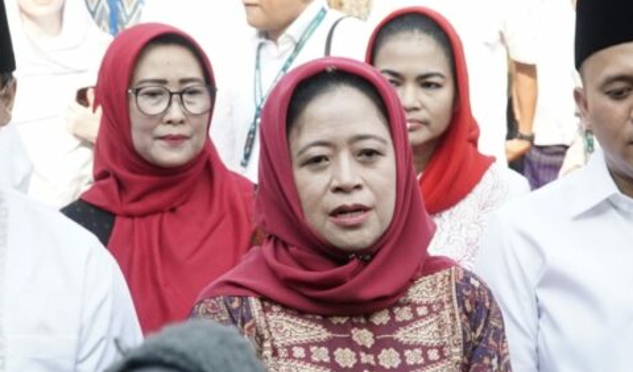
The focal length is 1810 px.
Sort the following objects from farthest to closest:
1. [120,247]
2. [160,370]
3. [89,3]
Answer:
[89,3] > [120,247] > [160,370]

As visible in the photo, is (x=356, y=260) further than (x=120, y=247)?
No

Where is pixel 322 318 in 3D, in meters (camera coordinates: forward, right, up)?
(3.33, 0.01, -0.24)

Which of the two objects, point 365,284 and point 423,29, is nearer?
point 365,284

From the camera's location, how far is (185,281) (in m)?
4.88

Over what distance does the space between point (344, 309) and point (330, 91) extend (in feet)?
1.42

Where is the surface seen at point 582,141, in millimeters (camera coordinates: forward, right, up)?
(6830, 1000, 166)

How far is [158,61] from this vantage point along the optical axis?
16.8 ft

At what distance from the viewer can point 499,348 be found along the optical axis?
132 inches

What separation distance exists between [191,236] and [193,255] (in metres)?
0.07

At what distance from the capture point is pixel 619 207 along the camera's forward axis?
12.3 feet

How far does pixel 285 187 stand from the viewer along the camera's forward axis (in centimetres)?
344

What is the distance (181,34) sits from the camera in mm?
5177

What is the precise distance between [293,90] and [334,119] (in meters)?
0.11

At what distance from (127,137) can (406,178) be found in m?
1.80

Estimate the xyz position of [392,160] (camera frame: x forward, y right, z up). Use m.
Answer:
(3.47, 0.14, 0.05)

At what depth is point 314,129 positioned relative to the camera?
346 cm

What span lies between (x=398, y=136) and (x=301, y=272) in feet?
1.15

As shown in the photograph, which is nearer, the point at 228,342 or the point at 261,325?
the point at 228,342

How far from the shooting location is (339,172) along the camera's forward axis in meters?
3.40

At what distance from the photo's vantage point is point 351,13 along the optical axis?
9360 mm

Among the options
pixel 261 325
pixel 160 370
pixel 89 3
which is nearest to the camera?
pixel 160 370

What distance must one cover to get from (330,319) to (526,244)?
57 centimetres
